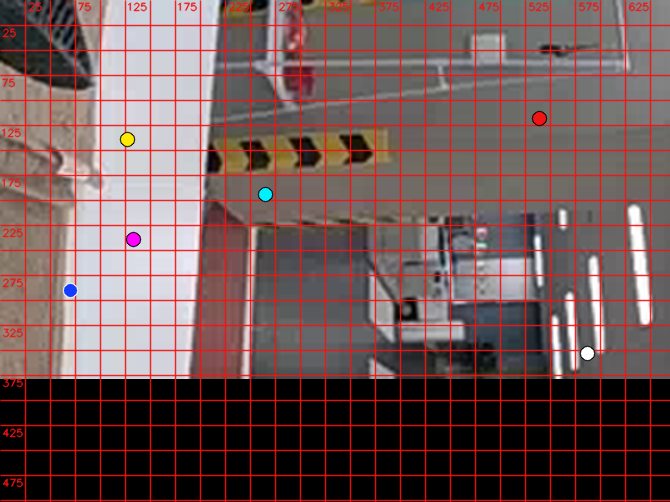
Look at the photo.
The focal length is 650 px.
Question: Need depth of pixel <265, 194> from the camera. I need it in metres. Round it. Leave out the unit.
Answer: 2.7

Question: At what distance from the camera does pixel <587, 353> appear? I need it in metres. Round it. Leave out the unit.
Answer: 8.8

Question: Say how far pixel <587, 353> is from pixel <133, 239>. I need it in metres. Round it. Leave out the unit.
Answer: 9.3

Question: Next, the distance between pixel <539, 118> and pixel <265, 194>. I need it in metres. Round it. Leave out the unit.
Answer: 1.1

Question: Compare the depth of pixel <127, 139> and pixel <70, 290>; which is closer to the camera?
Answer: pixel <70, 290>

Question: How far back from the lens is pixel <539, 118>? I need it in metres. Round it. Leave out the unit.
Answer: 2.2

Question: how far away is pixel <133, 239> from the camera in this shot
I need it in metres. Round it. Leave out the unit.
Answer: 0.5

